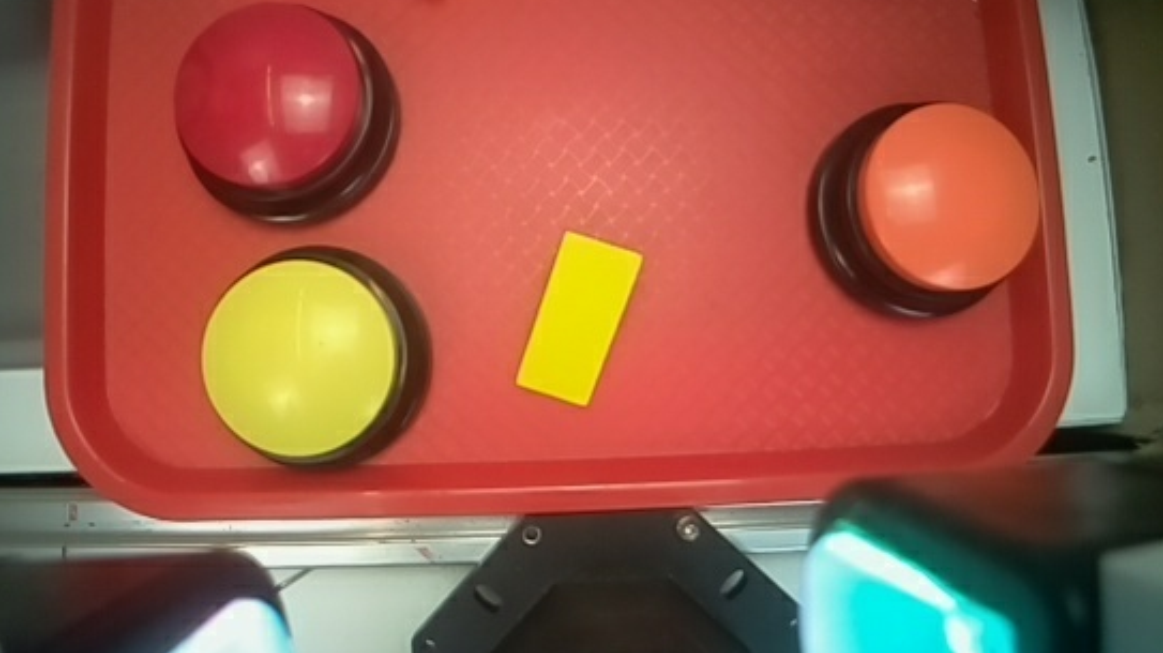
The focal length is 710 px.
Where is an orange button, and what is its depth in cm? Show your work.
Pixel: (947, 178)
Opposite edges: (948, 103), (948, 290)
Size in the image = 290 − 103 = 187 px
Actual size ≈ 7.1 cm
Distance = focal length × actual size ÷ size in the image = 710 × 7.1 ÷ 187 = 27.0 cm
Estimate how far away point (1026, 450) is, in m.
0.28
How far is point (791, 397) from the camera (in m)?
0.29
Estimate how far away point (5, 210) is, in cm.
29.2
